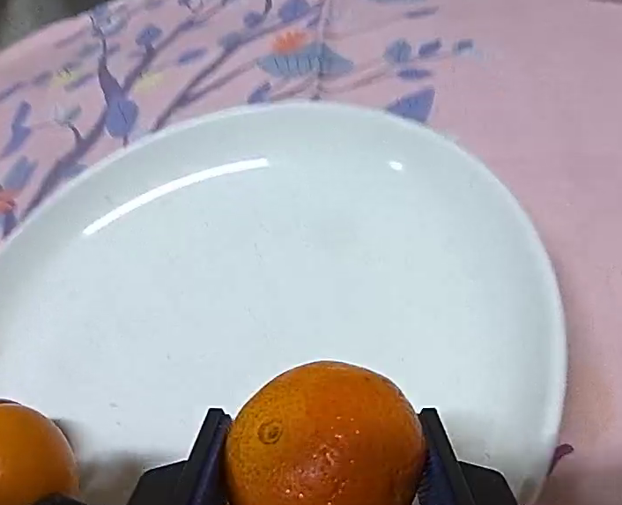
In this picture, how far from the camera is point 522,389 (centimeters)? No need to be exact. 14 centimeters.
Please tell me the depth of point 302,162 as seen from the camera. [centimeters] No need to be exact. 24 centimeters.
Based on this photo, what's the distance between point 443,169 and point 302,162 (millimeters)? 70 millimeters.
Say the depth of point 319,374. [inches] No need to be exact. 4 inches.
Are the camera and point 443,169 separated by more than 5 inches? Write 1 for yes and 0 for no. 1
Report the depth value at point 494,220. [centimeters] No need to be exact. 18 centimeters.
